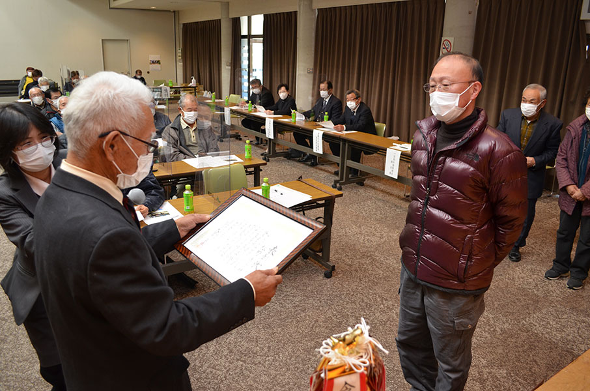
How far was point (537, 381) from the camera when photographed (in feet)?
7.89

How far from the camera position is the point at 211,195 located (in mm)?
3312

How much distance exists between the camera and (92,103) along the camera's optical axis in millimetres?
897

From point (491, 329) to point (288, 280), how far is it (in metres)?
1.52

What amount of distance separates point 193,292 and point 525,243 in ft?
10.2

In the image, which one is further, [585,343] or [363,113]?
[363,113]

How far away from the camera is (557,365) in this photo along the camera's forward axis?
2555 mm

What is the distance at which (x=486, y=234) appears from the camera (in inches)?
65.4

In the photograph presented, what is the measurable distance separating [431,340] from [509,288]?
6.01 ft

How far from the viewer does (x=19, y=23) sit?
1327cm

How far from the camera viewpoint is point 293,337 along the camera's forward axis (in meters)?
2.74

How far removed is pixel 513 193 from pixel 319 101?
608cm

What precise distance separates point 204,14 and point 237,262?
1442 centimetres

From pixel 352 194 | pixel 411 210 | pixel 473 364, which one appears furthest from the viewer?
pixel 352 194

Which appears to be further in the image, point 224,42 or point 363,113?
point 224,42

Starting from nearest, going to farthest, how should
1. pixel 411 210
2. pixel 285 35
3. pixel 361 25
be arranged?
pixel 411 210 → pixel 361 25 → pixel 285 35

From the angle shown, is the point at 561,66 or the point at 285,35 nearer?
the point at 561,66

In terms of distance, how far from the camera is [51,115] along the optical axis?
582 cm

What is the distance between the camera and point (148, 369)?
3.42 ft

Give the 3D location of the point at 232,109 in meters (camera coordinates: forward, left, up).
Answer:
(8.69, 1.29, 1.77)

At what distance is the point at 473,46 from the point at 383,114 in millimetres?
2150

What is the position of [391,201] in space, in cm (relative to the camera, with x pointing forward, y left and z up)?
(544, -123, -8)

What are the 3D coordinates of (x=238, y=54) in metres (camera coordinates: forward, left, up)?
(12.62, 1.70, 4.19)
